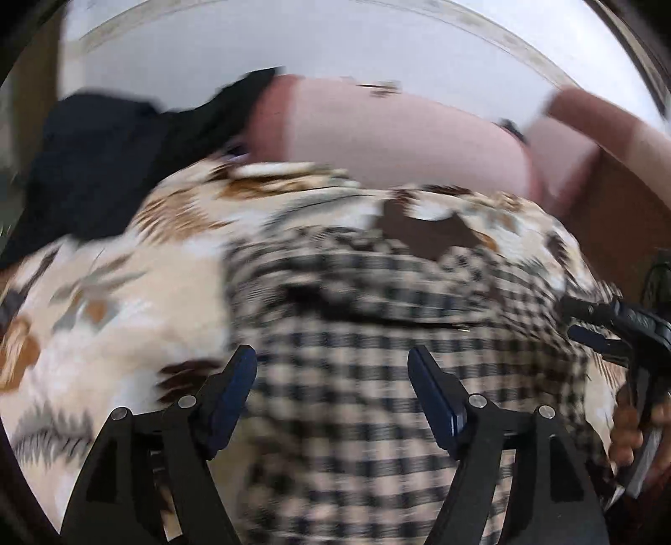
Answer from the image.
Range to the point seen at x=399, y=138? Tell me briefly. -> Around 18.8 inches.
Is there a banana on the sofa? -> No, there is no banana on the sofa.
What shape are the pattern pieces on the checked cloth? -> Small squares
which one is more distant the point at x=229, y=445 or the patterned blanket seen at x=125, y=293
Answer in a sentence. -> The farther one is the patterned blanket seen at x=125, y=293.
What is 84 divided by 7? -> 12
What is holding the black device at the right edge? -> A person's hand
what is distance of the beige-and-black checked garment seen at x=377, y=318 to the camera
Answer in a sentence. -> The depth is 9.8 inches.
